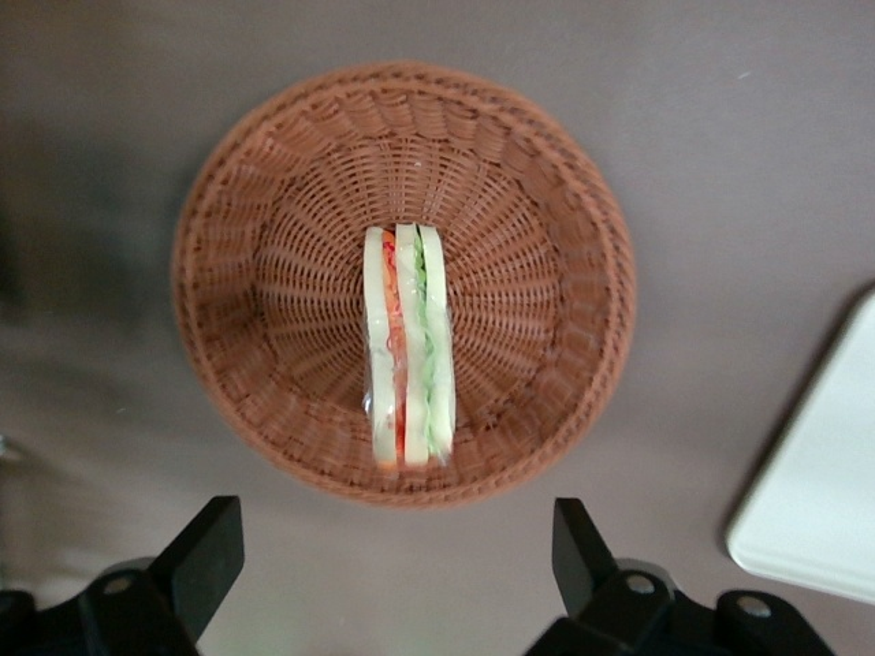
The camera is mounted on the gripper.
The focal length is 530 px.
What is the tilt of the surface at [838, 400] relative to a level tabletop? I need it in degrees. 0 deg
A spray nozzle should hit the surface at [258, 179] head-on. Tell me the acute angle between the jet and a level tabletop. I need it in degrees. 29 deg
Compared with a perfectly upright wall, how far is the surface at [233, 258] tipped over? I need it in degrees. 29 deg
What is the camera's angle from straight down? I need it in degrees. 20 deg
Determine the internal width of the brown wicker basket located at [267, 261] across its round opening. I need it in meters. 0.273 m
